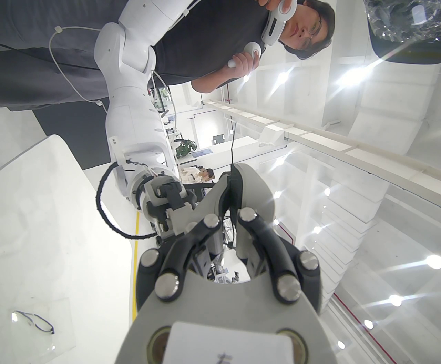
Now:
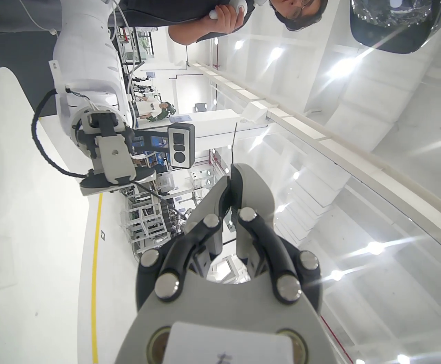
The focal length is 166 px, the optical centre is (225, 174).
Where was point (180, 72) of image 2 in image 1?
[196, 111]
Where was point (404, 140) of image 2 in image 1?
[439, 137]
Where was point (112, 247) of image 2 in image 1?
hidden
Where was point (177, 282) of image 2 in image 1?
on the gripper
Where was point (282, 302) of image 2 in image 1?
on the gripper
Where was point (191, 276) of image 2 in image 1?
on the gripper
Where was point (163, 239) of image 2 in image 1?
hidden
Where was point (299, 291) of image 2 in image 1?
on the gripper
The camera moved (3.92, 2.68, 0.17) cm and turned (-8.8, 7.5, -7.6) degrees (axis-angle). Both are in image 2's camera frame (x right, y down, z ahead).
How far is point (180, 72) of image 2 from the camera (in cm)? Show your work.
Match in image 1: (196, 111)
Lens distortion: small
Corrected for the turn = (196, 111) rotated by (8.8, -7.5, 7.6) degrees = (181, 72)
Shift in x = 181 - 180 = 1 px, too small to triangulate
Depth ≈ 536.7 cm
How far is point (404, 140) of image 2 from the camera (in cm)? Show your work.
Match in image 1: (439, 137)
Lens distortion: too large to triangulate
Depth ≈ 183.6 cm
